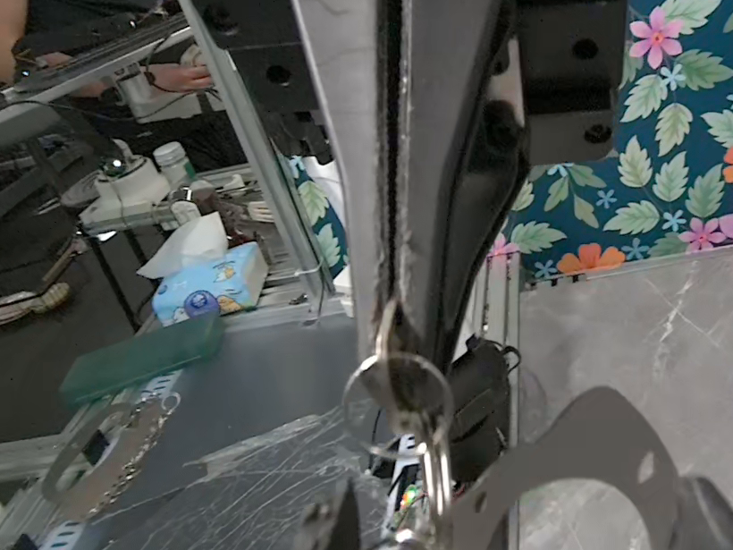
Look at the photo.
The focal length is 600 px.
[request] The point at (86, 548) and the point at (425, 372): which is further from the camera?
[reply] The point at (86, 548).
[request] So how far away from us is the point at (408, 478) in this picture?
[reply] 653 millimeters.
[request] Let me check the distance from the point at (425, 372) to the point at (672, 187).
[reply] 765 millimeters.
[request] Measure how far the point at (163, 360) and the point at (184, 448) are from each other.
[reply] 161 millimeters.
